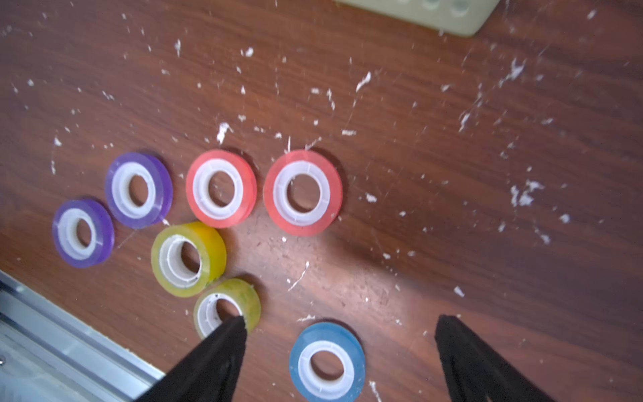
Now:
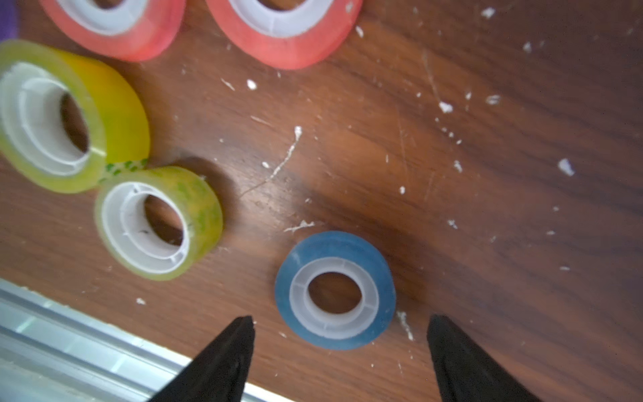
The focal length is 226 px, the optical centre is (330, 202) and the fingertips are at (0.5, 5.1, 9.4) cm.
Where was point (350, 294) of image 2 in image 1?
[336, 367]
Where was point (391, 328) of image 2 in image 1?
[365, 393]
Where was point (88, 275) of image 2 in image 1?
[172, 344]
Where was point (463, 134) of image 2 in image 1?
[397, 270]
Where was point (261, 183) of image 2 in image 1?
[285, 291]
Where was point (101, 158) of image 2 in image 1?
[205, 279]
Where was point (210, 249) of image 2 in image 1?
[251, 330]
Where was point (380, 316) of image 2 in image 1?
[355, 384]
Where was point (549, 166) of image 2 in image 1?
[449, 291]
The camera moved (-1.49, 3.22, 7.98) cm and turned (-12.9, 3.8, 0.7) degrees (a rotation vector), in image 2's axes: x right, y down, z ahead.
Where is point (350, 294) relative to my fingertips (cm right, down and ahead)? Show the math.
In image 1: (336, 367)
Lens distortion: small
Without the rotation = (336, 367) rotated by (12.9, -3.8, -0.7) degrees = (323, 299)
Parallax in x = 323 - 350 = -27 px
Pixels from centre = 323 - 330 = -7 px
Depth = (focal length * move right - pixels from centre * move ahead) / parallax = (226 * (-1.49) - (-7) * 7.98) / (-27) = (-336.74 - (-55.86)) / (-27) = -280.88 / (-27) = 10.4 cm
Right of the camera: about 0.9 cm
Down from the camera: about 4.0 cm
Offset = (right, down, depth) - fingertips = (0.9, 4.0, 10.4) - (0.5, 5.1, 9.4) = (0.4, -1.1, 1.0) cm
Between the fingers? maybe
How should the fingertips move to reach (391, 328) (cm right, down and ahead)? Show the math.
In image 1: (365, 393)
Lens distortion: small
Without the rotation = (365, 393) rotated by (12.9, -3.8, -0.7) degrees = (348, 317)
Parallax in x = 348 - 391 = -43 px
Pixels from centre = 348 - 330 = 18 px
Depth = (focal length * move right - pixels from centre * move ahead) / parallax = (226 * (-1.49) - 18 * 7.98) / (-43) = (-336.74 - 143.64) / (-43) = -480.38 / (-43) = 11.2 cm
Right of the camera: about 3.0 cm
Down from the camera: about 5.8 cm
Offset = (right, down, depth) - fingertips = (3.0, 5.8, 11.2) - (0.5, 5.1, 9.4) = (2.5, 0.7, 1.8) cm
Between the fingers? maybe
